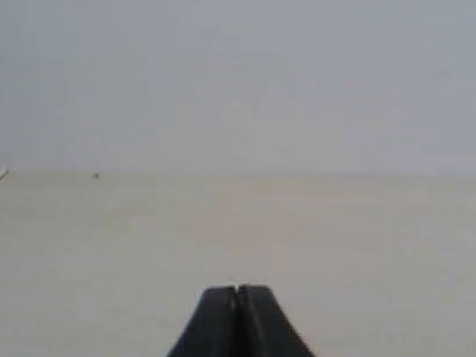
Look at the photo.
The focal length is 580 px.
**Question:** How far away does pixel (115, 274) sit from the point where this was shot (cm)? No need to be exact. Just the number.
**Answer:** 51

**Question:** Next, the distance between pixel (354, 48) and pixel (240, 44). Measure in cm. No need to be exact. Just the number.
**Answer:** 12

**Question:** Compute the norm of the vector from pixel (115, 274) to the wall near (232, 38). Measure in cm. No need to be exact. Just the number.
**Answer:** 27

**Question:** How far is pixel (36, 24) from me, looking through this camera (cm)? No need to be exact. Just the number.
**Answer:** 61

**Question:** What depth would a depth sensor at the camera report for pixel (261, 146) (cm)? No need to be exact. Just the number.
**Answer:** 66

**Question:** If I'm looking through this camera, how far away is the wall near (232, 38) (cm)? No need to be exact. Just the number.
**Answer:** 60

